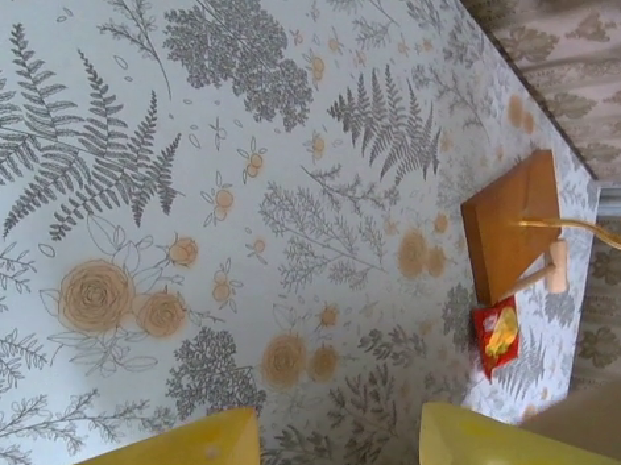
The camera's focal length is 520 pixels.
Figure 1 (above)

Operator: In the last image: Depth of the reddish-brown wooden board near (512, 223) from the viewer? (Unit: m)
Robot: 0.586 m
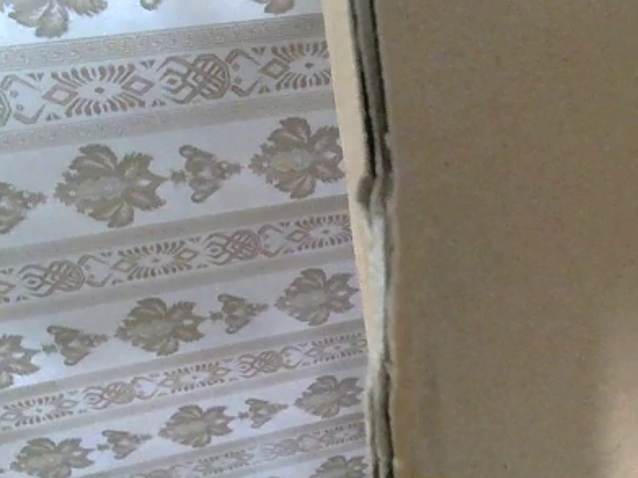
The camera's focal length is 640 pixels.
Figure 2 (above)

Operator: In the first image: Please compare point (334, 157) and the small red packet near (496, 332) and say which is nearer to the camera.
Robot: Point (334, 157)
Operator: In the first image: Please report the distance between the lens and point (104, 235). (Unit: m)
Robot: 0.286 m
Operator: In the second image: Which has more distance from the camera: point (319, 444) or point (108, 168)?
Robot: Point (319, 444)
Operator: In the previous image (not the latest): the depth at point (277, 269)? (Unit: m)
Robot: 0.371 m
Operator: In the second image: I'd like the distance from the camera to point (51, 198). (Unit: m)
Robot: 0.469 m
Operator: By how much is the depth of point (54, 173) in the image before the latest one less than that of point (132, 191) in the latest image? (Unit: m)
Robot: 0.209 m
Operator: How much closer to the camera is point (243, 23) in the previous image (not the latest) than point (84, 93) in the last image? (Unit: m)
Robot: 0.084 m
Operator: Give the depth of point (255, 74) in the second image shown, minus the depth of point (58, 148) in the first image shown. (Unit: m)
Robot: 0.169 m
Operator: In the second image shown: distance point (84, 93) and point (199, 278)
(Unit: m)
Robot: 0.171 m
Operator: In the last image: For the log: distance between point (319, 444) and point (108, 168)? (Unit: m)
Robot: 0.393 m
